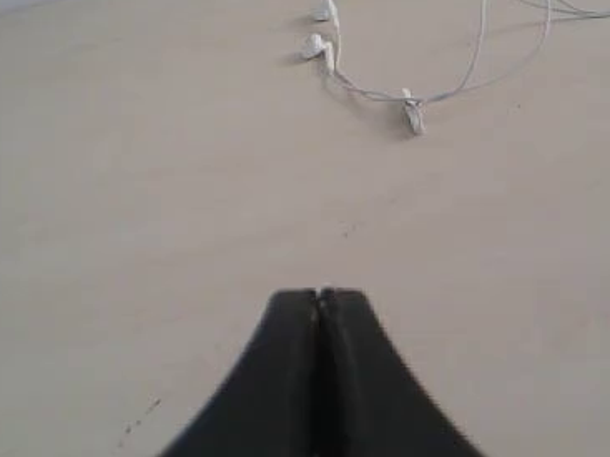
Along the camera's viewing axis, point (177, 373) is 344 mm out.
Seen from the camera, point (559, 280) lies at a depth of 324 mm.
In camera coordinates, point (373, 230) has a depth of 371 mm.
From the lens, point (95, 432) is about 334 mm away.
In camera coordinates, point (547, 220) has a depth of 347 mm.
